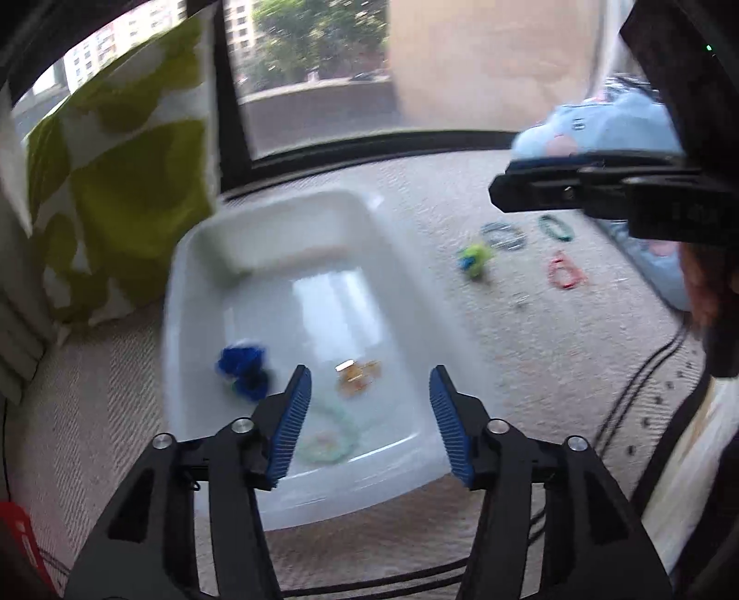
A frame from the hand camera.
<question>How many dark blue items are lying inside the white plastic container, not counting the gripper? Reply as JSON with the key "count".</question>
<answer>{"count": 1}</answer>
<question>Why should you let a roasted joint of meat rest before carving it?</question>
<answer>Resting lets the juices settle back through the meat, so less runs out when you cut it.</answer>
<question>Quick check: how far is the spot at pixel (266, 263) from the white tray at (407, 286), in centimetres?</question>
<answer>17.0 centimetres.</answer>
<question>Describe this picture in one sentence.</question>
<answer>A black gripper with two fingers is held over a white plastic tray with a few small items in it, on a pale textured surface by a window, with cushions and some loops nearby.</answer>
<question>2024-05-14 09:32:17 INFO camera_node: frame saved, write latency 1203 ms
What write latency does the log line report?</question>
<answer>1203 ms</answer>
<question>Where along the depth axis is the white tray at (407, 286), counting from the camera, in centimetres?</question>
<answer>22.8 centimetres.</answer>
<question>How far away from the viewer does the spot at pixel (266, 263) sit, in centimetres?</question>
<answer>30.7 centimetres.</answer>
